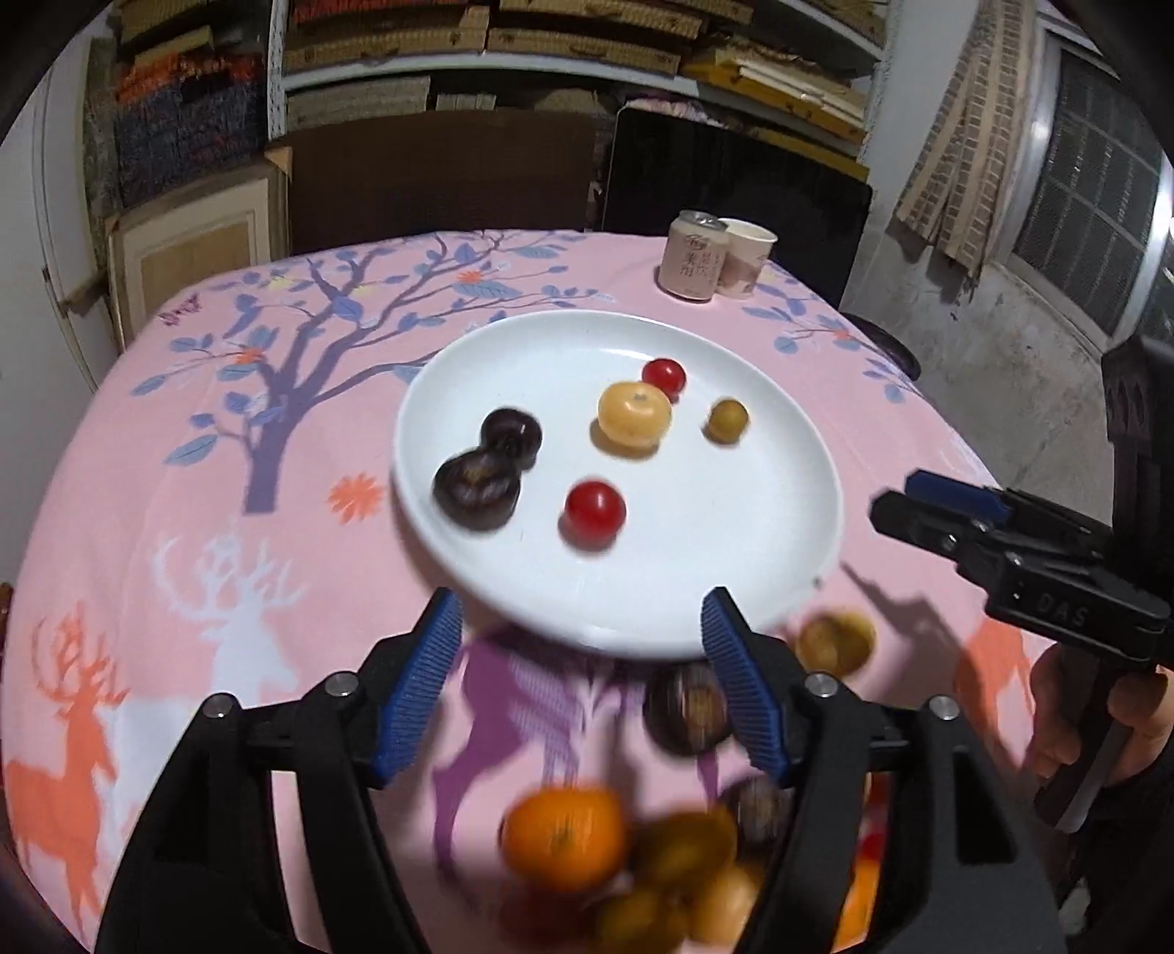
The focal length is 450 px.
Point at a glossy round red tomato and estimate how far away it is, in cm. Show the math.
Position in the image: (593, 511)
Endpoints: (595, 480), (595, 544)
Size in the image = 544 − 480 = 64 px
Physical size ≈ 3.0 cm
Depth = focal length × physical size / size in the image = 450 × 3.0 / 64 = 21.1 cm
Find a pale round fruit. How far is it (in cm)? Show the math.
Position in the image: (633, 419)
Endpoints: (597, 415), (671, 415)
Size in the image = 671 − 597 = 74 px
Physical size ≈ 4.2 cm
Depth = focal length × physical size / size in the image = 450 × 4.2 / 74 = 25.5 cm
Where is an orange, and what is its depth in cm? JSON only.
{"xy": [564, 839], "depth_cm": 11.0}
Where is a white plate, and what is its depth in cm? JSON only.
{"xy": [748, 518], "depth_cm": 24.8}
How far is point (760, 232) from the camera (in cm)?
43.2
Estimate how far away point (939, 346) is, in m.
1.13
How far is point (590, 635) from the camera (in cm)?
15.9
